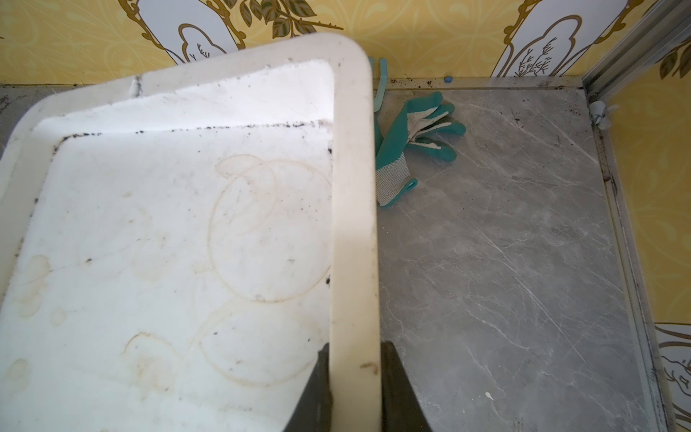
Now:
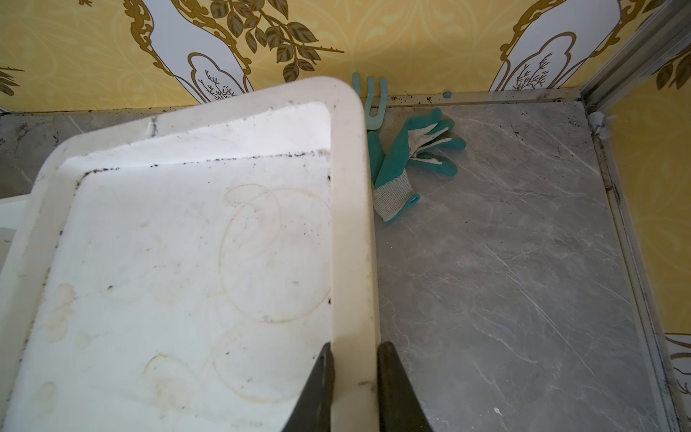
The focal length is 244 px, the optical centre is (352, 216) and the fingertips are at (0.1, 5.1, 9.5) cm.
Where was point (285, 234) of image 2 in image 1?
[281, 209]
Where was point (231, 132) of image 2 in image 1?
[224, 94]
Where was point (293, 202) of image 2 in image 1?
[290, 175]
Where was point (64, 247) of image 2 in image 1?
[40, 216]
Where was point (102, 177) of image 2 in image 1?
[82, 142]
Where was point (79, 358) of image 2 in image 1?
[51, 332]
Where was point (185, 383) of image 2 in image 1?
[169, 364]
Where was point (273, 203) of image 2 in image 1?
[268, 176]
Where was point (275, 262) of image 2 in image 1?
[270, 239]
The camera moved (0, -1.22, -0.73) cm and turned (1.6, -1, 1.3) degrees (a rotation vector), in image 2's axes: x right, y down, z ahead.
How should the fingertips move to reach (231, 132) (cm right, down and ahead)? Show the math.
Match in image 1: (224, 94)
Lens distortion: small
Corrected for the turn = (224, 94) rotated by (-1.6, 1, -1.3) degrees = (228, 106)
Shift in y = 106 - 132 = -26 px
Pixels from centre = 106 - 216 = -110 px
Depth = (focal length * move down - pixels from centre * move ahead) / shift = (244 * (-1.22) - (-110) * (-0.73)) / (-26) = (-297.68 - 80.3) / (-26) = -377.98 / (-26) = 14.5 cm
Right of the camera ≈ -7.2 cm
Down from the camera ≈ -4.7 cm
From the fingertips = (right, down, depth) - fingertips = (-7.2, -4.7, 14.5) - (0.1, 5.1, 9.5) = (-7.3, -9.8, 5.0) cm
Is that point where the fingertips would close? no
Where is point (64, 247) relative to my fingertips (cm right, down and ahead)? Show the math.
Match in image 1: (40, 216)
Lens distortion: small, but non-square pixels can throw off triangulation
Estimated depth ≈ 16.9 cm
Right of the camera ≈ -20.0 cm
Down from the camera ≈ 2.0 cm
From the fingertips = (right, down, depth) - fingertips = (-20.0, 2.0, 16.9) - (0.1, 5.1, 9.5) = (-20.1, -3.1, 7.4) cm
Is that point where the fingertips would close? no
